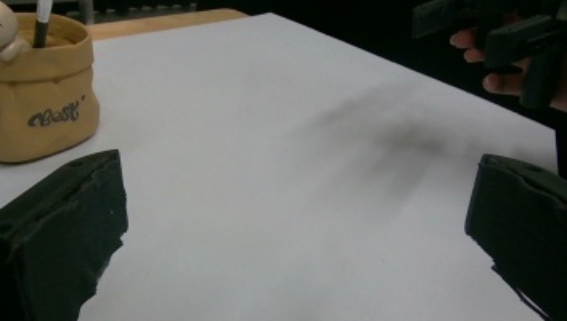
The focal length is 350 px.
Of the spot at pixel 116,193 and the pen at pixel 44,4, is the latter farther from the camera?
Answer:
yep
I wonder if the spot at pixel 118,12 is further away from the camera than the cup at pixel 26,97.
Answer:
yep
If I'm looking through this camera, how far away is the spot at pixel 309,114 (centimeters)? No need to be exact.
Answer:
around 37 cm
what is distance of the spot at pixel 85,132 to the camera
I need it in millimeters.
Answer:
around 247 mm
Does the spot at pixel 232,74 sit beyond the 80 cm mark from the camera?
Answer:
nope
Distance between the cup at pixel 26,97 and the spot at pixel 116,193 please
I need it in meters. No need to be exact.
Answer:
around 0.17 m
